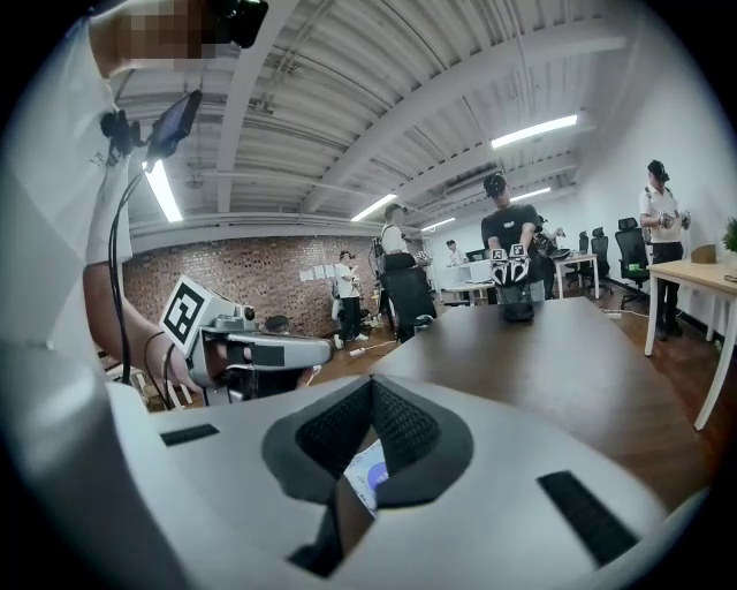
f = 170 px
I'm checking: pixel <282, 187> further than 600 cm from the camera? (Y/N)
N
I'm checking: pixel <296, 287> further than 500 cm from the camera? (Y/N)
N
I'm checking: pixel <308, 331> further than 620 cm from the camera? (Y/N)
N
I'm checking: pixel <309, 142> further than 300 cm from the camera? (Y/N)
N
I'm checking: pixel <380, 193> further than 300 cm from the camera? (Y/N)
Y
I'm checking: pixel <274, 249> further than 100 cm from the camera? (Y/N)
Y
